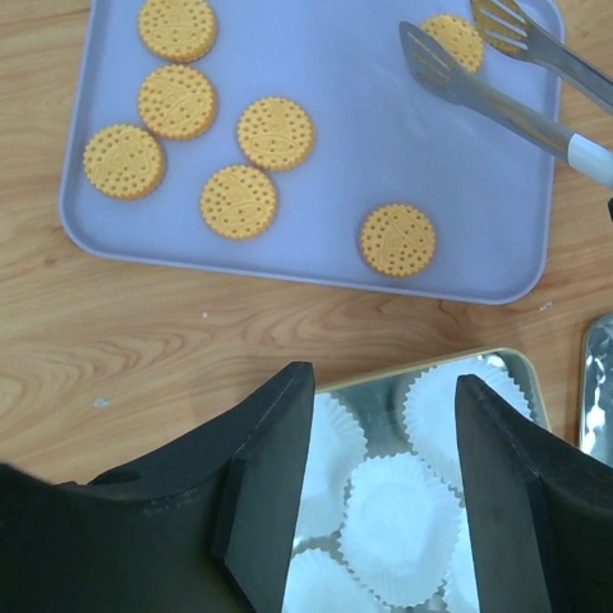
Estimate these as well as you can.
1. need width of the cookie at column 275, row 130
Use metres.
0.049 m.
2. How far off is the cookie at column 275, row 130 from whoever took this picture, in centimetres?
35.1 cm.
